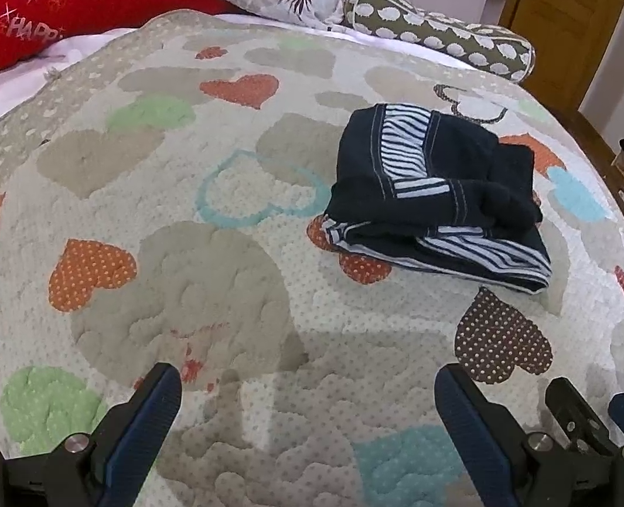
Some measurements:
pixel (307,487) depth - 0.134 metres.
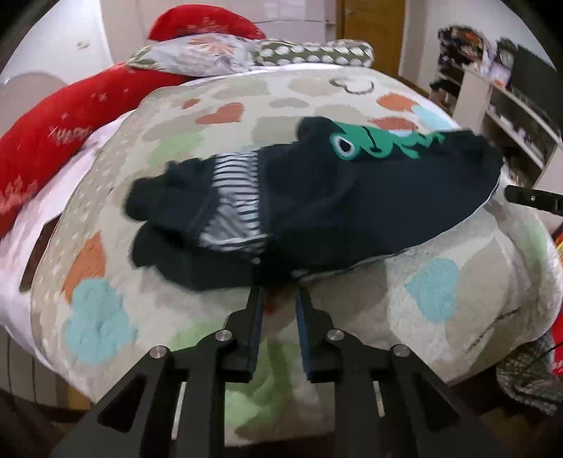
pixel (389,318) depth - 0.132 metres.
